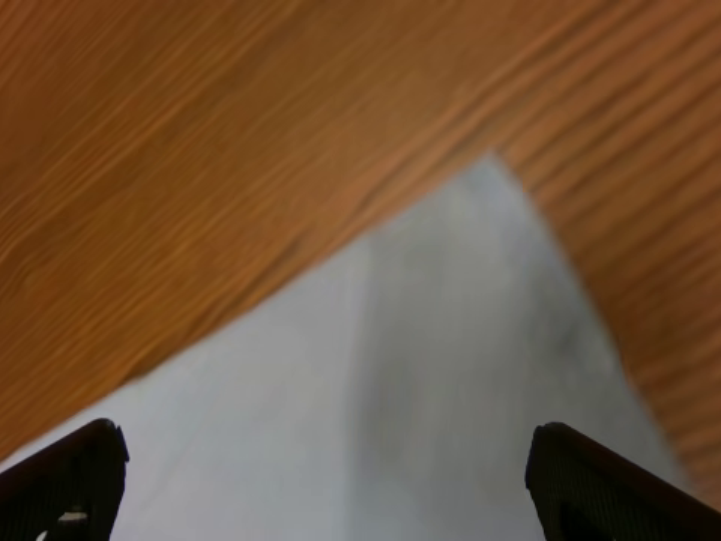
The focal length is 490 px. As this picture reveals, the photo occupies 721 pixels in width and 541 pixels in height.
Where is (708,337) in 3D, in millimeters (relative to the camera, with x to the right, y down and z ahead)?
(123, 24, 180)

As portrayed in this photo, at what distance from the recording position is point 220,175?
0.763 feet

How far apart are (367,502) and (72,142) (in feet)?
0.792

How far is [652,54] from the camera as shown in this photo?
0.600 feet

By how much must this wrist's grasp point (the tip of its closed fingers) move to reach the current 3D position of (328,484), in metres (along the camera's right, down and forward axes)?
(-0.008, 0.062, 0.125)

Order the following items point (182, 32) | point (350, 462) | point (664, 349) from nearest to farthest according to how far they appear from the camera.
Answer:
point (664, 349) < point (350, 462) < point (182, 32)

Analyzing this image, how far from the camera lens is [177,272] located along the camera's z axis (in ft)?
0.787

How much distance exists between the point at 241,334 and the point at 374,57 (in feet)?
0.458

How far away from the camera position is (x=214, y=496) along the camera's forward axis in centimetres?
23.6

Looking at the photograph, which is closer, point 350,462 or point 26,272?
point 350,462

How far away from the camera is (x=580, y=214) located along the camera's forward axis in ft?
0.625

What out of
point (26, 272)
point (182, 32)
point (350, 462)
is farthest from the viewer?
point (26, 272)

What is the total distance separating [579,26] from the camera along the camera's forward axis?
19.0 cm

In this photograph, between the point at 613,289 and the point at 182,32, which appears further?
the point at 182,32

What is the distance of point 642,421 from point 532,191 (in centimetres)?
9.4

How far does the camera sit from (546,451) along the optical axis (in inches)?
3.63

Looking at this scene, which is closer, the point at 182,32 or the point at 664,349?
the point at 664,349

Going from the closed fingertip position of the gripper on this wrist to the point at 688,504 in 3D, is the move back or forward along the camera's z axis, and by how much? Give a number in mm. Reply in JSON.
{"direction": "back", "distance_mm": 29}

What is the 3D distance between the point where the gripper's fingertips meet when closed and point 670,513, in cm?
5.6

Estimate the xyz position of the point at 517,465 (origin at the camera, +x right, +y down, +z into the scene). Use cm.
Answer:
(6.2, 7.7, 19.8)

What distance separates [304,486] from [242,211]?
13.1 centimetres

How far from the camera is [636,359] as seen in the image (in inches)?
7.34

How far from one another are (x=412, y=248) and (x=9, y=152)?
0.245 meters

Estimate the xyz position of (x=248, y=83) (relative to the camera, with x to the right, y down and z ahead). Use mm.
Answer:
(-53, -89, 228)

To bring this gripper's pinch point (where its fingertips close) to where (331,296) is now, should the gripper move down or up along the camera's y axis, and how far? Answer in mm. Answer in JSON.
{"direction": "up", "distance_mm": 23}

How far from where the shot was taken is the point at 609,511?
0.240 ft

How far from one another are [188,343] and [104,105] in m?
0.136
